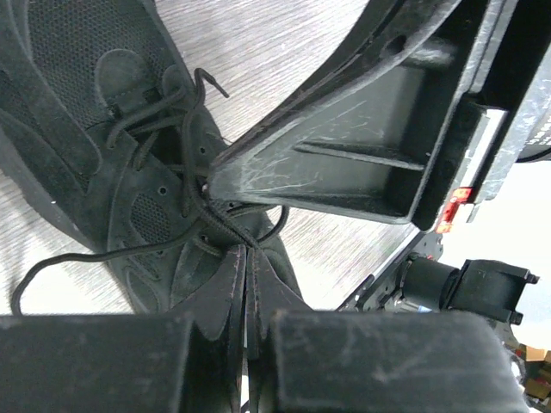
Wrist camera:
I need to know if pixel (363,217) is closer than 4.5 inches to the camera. nope
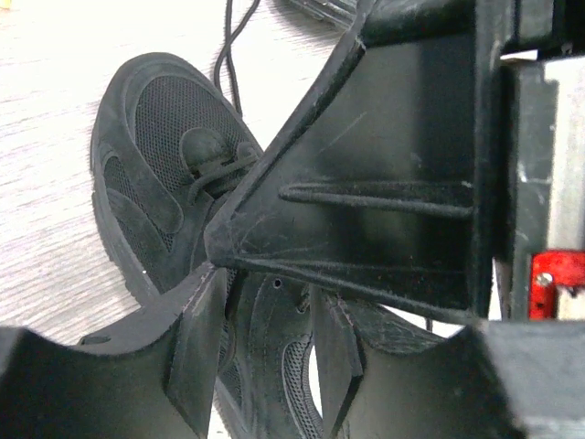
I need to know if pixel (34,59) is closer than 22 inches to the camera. yep
